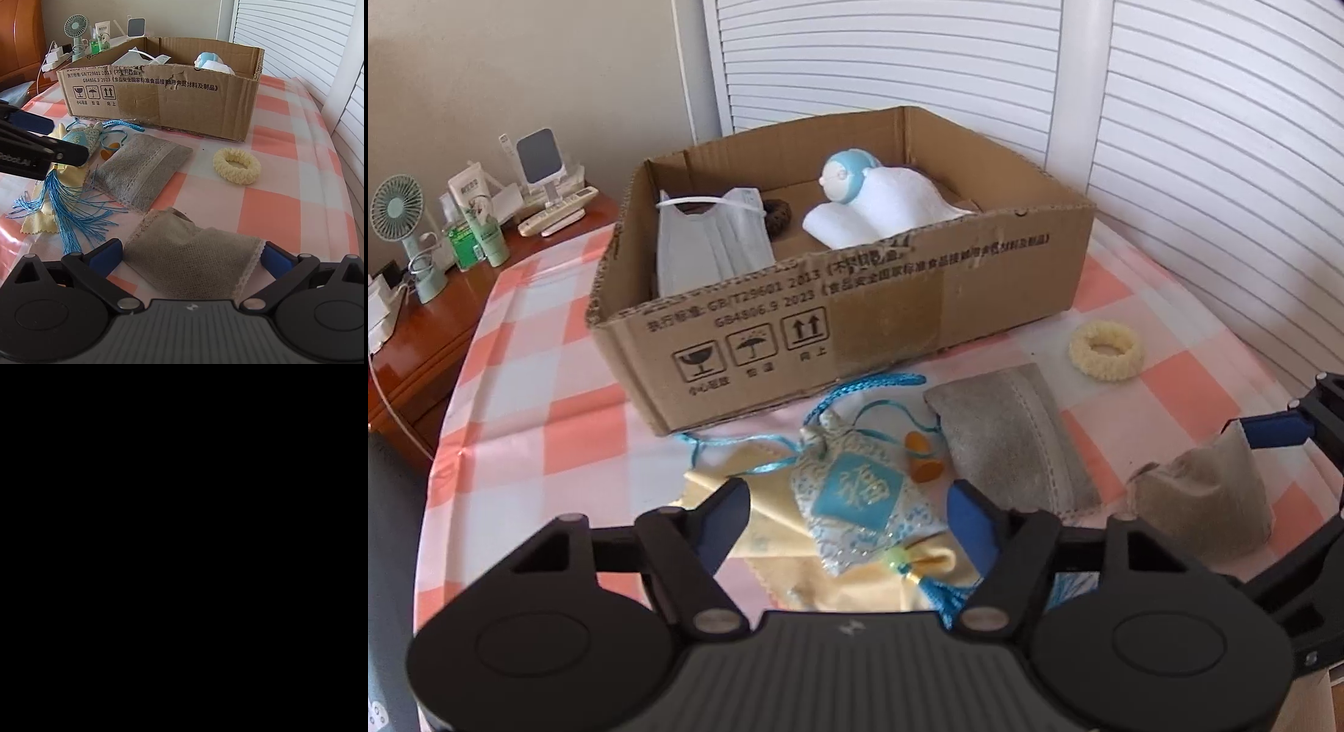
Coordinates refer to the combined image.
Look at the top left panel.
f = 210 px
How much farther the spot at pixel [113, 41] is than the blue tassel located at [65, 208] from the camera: 23.2 in.
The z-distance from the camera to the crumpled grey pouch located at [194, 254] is 5.1 in.
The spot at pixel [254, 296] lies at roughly 2.4 in from the camera.
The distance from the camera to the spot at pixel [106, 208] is 6.9 in.
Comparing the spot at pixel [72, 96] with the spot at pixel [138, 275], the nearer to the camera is the spot at pixel [138, 275].
